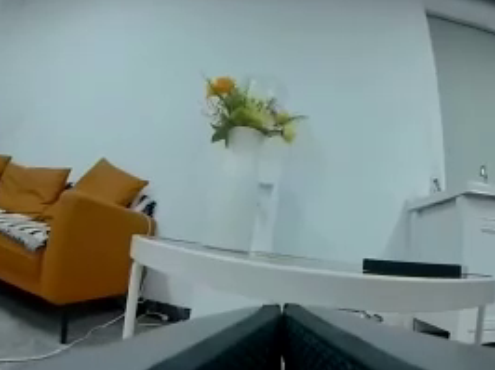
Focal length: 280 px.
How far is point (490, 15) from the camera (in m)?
2.009
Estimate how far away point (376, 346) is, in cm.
7.3
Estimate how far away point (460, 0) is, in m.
2.009
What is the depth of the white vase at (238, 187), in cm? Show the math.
True span: about 8.5 cm
Opposite edges: (214, 185), (258, 190)
Span in pixels = sqrt((258 - 214)^2 + (190 - 185)^2) = 44 px
Depth = focal length * true span / span in pixels = 280 * 8.5 / 44 = 54.1 cm
